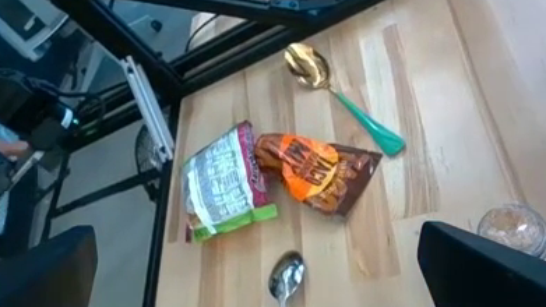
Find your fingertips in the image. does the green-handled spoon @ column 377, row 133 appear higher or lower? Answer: In the image, the green-handled spoon @ column 377, row 133 appears higher than the fingertips.
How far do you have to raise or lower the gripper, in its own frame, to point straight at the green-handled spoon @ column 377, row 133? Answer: Move 0.065 m down.
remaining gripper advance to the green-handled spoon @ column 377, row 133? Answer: Still 0.331 m.
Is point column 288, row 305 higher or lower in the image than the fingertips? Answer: In the image, point column 288, row 305 appears lower than the fingertips.
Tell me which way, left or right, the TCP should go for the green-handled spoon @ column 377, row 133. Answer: I'm going with right.
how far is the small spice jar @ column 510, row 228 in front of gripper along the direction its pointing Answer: 0.156 m from the fingertips.
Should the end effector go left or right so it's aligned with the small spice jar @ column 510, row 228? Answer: I'd say right.
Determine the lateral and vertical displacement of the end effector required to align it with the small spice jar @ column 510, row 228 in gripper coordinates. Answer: It's 0.167 m right and 0.077 m down.
